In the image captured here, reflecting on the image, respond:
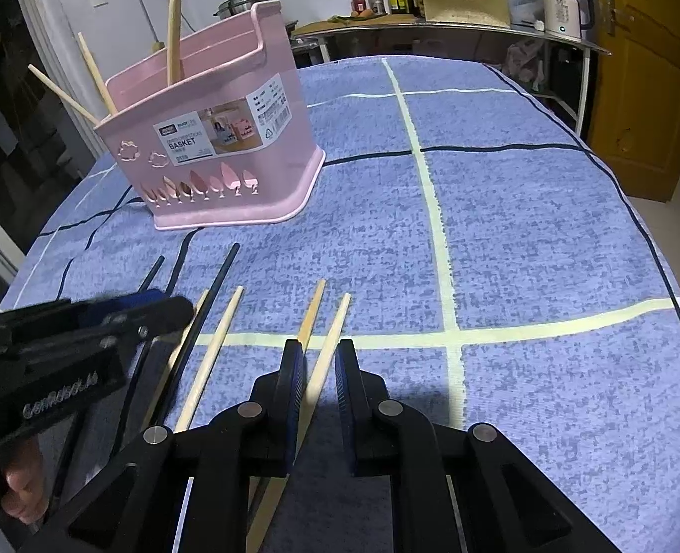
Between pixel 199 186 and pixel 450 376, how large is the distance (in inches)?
7.66

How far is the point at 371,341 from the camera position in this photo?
13.5 cm

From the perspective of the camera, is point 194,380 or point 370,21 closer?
point 194,380

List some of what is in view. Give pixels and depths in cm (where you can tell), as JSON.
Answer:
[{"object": "yellow door", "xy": [642, 63]}, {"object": "counter", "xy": [443, 23], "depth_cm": 71.3}]

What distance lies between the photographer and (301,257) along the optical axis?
0.570 ft

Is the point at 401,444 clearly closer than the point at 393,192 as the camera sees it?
Yes

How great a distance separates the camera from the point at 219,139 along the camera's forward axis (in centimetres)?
15.9

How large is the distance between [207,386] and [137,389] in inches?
2.02

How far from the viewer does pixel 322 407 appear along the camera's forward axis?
0.12 metres

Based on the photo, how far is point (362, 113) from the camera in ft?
0.95

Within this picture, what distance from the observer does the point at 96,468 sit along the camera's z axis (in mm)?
106

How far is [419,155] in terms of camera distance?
21.7cm

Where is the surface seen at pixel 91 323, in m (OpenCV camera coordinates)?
(-0.134, 0.027, 0.125)

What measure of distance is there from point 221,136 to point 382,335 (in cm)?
14.1

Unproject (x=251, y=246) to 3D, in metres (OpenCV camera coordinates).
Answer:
(-0.056, -0.019, 0.189)

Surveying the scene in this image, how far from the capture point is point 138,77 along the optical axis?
0.18 meters

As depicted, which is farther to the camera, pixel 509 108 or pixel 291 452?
pixel 509 108

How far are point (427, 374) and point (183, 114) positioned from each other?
0.19 meters
